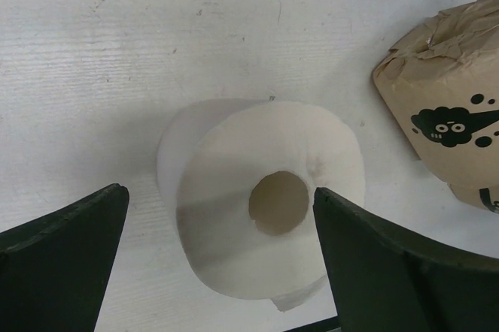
Q: how much further forward from the jaw tips to the white roll seen at (251, 152)
A: 0.022 m
Q: How much further along its pointing direction must the tool tip go to reach the level of the printed tan roll seen at (460, 76)?
A: 0.095 m
Q: how much do we shift the wrist sideways to center the fingers on the printed tan roll seen at (460, 76)
A: 0.156 m right
Q: Gripper needs to go left or right to reach the white roll seen at (251, 152)?
A: right
